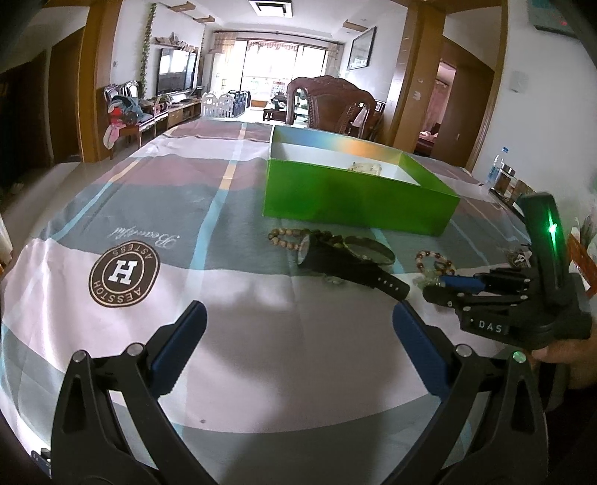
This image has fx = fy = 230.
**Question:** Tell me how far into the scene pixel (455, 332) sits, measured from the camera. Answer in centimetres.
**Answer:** About 17.5 cm.

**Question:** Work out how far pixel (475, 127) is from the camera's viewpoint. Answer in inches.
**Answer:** About 84.0 in.

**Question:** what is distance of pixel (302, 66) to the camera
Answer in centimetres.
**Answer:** About 459.4 cm.

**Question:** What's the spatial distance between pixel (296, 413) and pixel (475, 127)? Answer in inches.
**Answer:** About 137.5 in.

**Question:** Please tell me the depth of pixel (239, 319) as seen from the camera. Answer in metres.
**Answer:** About 0.160 m.

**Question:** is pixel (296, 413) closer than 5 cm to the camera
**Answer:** No.

